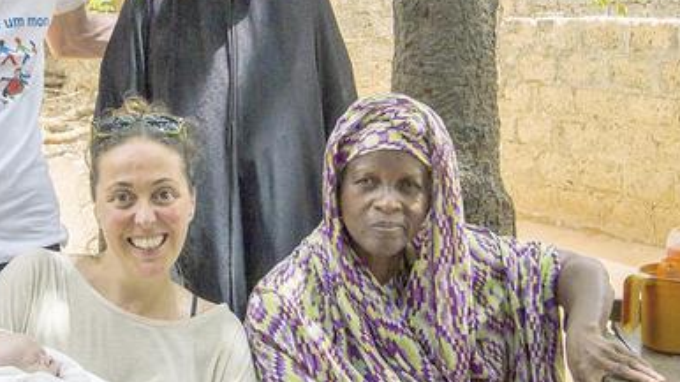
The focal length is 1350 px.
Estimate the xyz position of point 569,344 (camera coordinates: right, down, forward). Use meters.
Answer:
(0.45, 0.30, 2.73)

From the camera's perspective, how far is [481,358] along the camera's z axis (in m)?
2.81

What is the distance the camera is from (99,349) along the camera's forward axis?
251 cm

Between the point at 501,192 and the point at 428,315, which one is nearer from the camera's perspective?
the point at 428,315

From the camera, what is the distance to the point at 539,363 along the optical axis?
2.84 meters

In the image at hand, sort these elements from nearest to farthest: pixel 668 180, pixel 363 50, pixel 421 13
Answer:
pixel 421 13 → pixel 668 180 → pixel 363 50

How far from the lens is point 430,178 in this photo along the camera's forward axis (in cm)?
275

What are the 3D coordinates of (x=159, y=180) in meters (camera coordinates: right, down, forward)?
(-0.34, -0.02, 2.54)

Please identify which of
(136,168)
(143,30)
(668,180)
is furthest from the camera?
(668,180)

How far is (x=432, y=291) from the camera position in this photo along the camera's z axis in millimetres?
2774

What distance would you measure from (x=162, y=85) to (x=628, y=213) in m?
6.64

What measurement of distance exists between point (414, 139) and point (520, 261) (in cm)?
37

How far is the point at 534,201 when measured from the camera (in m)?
10.1

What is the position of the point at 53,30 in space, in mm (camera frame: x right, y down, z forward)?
(-688, -386, 3202)

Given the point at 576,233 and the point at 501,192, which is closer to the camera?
the point at 501,192

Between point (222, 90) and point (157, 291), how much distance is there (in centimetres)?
68

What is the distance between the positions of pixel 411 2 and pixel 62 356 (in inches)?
77.9

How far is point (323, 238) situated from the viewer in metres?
2.77

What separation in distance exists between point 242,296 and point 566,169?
6.96 metres

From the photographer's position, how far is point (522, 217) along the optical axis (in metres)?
10.3

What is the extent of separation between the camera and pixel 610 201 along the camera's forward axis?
9.46 metres

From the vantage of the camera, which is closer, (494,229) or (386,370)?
(386,370)

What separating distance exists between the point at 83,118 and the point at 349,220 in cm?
1154
